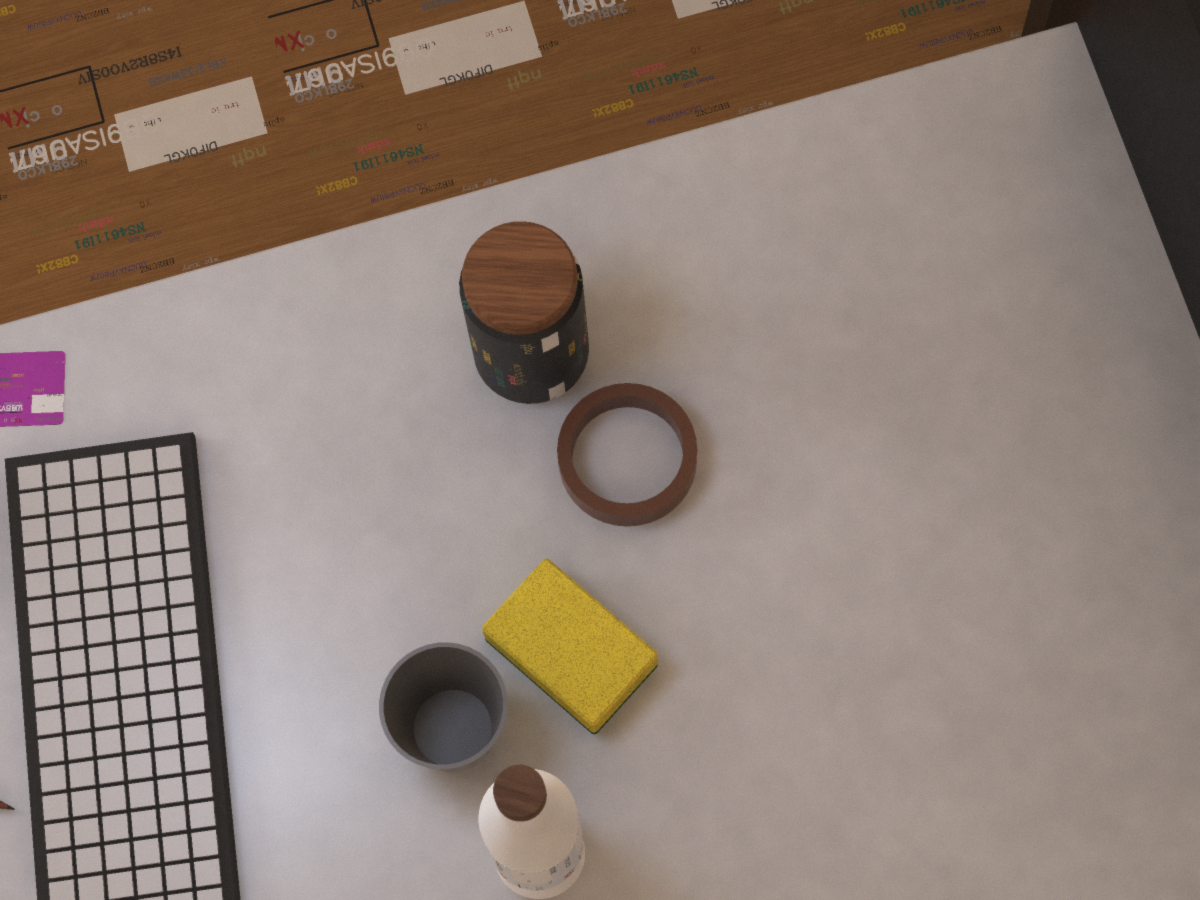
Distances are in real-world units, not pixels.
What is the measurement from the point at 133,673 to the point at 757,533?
0.428 metres

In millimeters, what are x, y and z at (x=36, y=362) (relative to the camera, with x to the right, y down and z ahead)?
(-393, -61, 1830)

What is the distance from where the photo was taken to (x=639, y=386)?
1.788m

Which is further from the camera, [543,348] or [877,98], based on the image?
[877,98]

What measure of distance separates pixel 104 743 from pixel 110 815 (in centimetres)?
4.8

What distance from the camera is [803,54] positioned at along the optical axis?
2890 millimetres

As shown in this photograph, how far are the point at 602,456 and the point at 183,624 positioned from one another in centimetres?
30.5

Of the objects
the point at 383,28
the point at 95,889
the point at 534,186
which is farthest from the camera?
the point at 383,28

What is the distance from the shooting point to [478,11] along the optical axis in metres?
2.917

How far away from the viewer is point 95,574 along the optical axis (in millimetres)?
1766

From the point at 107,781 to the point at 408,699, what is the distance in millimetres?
205

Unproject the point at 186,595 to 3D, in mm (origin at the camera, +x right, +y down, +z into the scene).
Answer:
(-277, 97, 1760)

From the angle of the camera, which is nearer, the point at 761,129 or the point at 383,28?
the point at 761,129

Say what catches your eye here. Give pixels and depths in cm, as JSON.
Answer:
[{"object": "cup", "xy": [443, 706], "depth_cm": 174.6}, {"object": "keyboard", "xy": [120, 674], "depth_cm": 174.5}]

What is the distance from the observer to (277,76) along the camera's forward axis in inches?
114.17

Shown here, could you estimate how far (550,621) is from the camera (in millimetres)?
1732

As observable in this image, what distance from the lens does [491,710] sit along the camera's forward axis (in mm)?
1730

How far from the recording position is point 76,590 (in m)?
1.764
